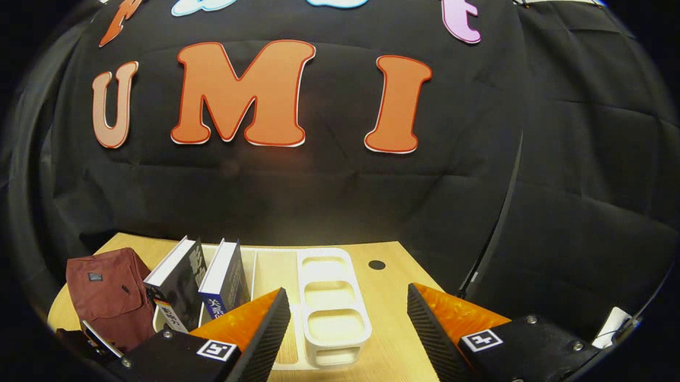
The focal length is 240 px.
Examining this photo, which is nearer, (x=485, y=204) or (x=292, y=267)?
(x=292, y=267)

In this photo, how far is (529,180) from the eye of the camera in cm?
62.2

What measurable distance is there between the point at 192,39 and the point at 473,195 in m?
1.01

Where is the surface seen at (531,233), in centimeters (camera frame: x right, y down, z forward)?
(67.6, 17.4, 60.8)

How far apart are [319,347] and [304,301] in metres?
0.09

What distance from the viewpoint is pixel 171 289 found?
0.759 ft

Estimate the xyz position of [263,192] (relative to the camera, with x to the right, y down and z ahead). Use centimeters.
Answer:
(-20.4, 0.6, 60.5)

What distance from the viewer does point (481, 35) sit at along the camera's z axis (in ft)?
1.65

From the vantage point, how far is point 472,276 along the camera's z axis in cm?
85.0

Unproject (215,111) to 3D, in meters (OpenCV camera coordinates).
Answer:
(-0.293, -0.212, 0.466)

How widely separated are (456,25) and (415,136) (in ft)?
1.54

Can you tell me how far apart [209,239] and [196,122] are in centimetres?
41.7

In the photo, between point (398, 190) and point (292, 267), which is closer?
point (292, 267)

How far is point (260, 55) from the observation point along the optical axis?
427 millimetres

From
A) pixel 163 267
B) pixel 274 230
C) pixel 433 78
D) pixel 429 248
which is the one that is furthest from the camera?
pixel 429 248

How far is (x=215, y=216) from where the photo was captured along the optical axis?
2.016 feet

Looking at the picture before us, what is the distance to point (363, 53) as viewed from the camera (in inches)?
18.83

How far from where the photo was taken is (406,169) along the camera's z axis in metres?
0.66

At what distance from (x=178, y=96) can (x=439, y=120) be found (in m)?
0.70

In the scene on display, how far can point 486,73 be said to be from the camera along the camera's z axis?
561mm

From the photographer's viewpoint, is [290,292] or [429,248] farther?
[429,248]

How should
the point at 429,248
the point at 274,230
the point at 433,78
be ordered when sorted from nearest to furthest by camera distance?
the point at 433,78, the point at 274,230, the point at 429,248

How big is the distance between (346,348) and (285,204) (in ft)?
1.49
